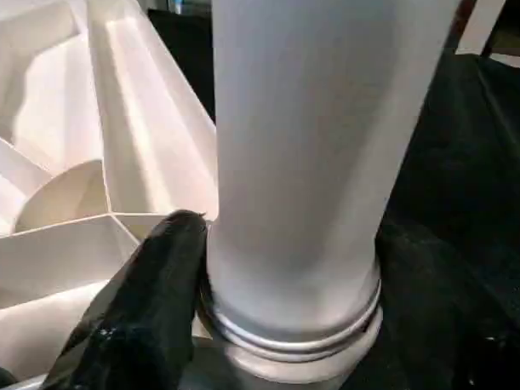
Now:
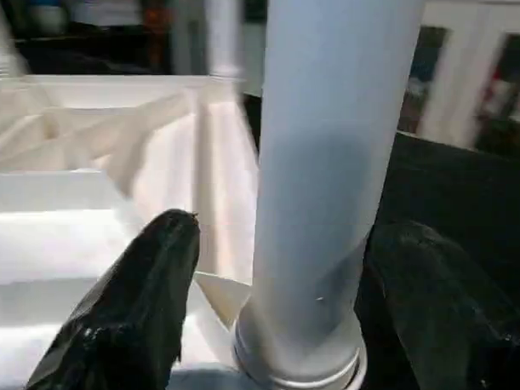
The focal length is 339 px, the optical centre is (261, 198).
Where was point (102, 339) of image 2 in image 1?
on the gripper
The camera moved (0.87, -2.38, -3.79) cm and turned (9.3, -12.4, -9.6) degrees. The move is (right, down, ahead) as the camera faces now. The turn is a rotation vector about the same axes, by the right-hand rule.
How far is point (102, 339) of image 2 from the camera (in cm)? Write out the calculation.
Match in image 1: it moves with the camera, so can't triangulate
Estimated depth ~ 5.5 cm
